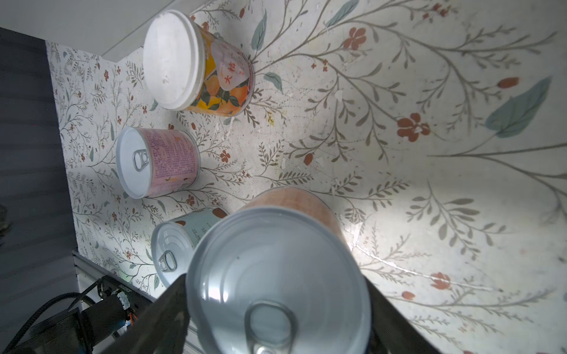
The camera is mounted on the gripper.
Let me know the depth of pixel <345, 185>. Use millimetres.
The depth is 167 millimetres.
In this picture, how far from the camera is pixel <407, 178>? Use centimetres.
Pixel <407, 178> sits about 14.5 centimetres away.
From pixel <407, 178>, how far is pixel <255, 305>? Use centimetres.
I'd say 13.2 centimetres.
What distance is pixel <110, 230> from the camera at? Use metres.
Around 0.418 metres.
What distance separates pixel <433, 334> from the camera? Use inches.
About 5.8 inches.
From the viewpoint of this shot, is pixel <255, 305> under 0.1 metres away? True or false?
true
